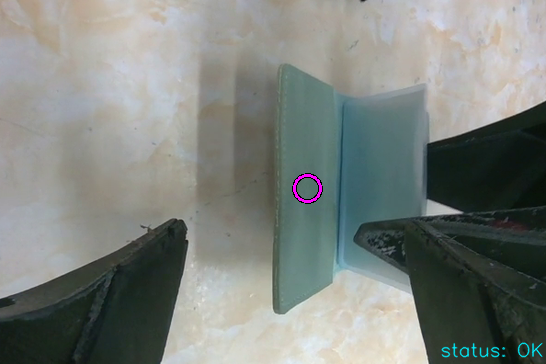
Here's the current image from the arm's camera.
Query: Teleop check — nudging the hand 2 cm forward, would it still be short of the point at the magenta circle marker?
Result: yes
